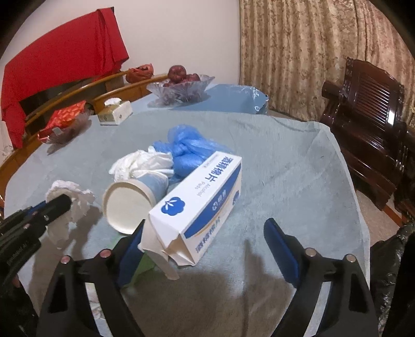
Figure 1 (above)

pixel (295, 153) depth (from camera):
24.9 cm.
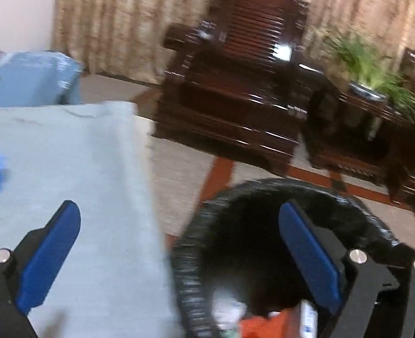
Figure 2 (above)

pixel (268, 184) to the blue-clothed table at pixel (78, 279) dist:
27.7 cm.
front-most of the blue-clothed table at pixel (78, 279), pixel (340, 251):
Pixel (340, 251).
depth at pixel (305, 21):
144.4 cm.
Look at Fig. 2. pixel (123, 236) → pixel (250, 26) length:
171.7 cm.
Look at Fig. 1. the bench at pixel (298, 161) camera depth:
23.5 cm.
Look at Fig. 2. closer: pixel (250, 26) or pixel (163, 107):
Pixel (163, 107).
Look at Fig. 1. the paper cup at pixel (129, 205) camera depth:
12.9 cm.
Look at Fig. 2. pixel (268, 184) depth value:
37.0 cm.
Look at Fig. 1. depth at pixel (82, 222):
17.2 cm.
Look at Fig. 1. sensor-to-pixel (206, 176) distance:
14.0 cm.
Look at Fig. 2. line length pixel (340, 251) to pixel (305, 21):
180.5 cm.
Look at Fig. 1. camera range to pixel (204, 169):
14.7 cm.
